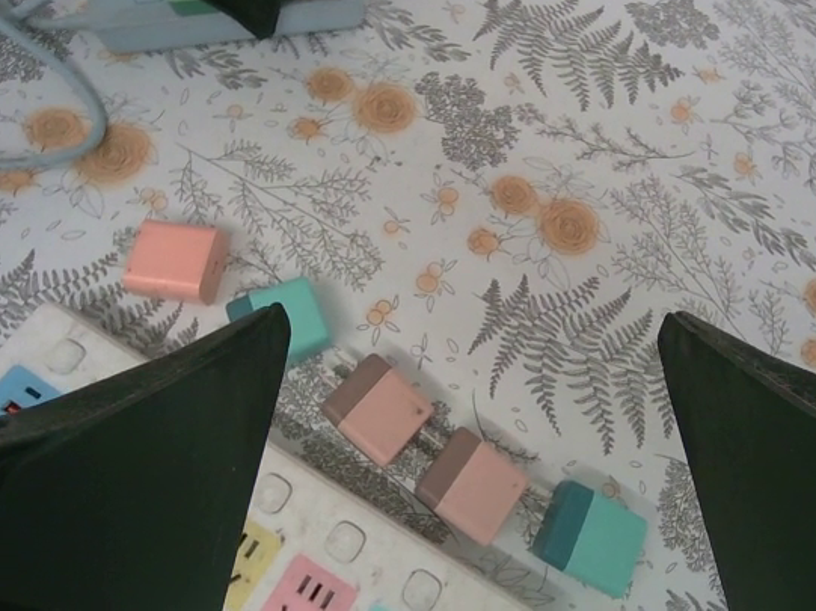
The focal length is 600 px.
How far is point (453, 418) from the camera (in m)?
0.33
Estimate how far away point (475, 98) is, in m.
0.42
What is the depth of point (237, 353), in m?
0.12
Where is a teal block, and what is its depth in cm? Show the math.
Location: (613, 536)
Opposite edges: (579, 535), (638, 558)
Size in the image = sqrt((638 - 579)^2 + (558 - 535)^2) = 63 px
Actual size ≈ 3.2 cm
Depth = focal length * actual size / size in the image = 600 * 3.2 / 63 = 30.5 cm
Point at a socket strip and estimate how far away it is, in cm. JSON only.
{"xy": [317, 549], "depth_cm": 27.4}
